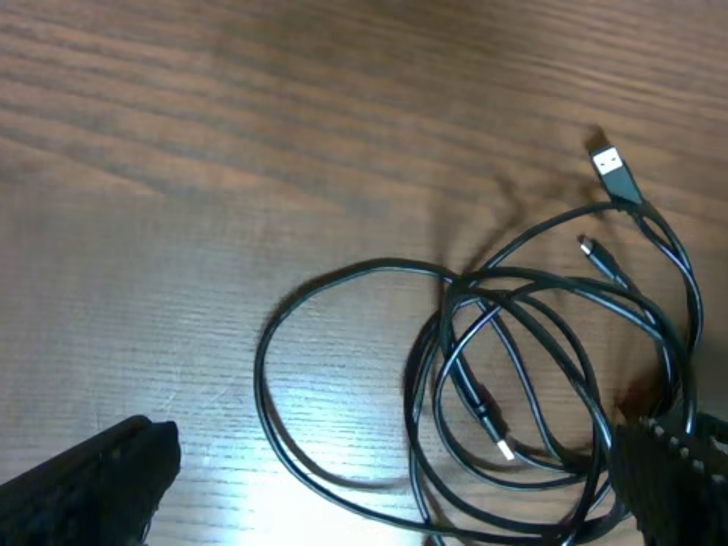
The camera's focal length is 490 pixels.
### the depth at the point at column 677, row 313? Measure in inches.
11.2 inches

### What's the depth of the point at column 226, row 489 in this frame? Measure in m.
0.264 meters

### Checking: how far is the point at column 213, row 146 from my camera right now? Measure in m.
0.240 meters

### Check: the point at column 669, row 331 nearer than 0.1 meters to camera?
no

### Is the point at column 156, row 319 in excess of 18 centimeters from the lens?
yes

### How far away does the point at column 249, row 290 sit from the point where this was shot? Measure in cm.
25.1 centimeters

